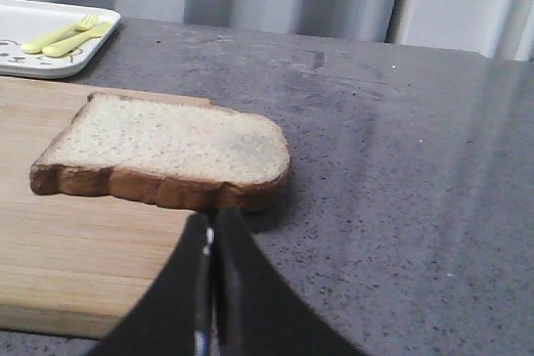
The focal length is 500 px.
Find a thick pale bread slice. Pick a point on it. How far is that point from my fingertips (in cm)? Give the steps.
Where the fingertips would meet: pixel (221, 249), depth ≈ 11.7 cm
Thick pale bread slice: pixel (167, 153), depth ≈ 28.9 cm
Forward = object depth - fingertip depth = 28.9 - 11.7 = 17.2 cm
Right of the fingertips ≈ -2.7 cm
Down from the fingertips ≈ -0.7 cm
Distance = √(forward² + right² + down²) = √(17.2² + (-2.7)² + (-0.7)²) = 17.4 cm
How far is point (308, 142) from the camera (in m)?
0.395
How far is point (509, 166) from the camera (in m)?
0.392
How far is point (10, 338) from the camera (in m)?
0.202
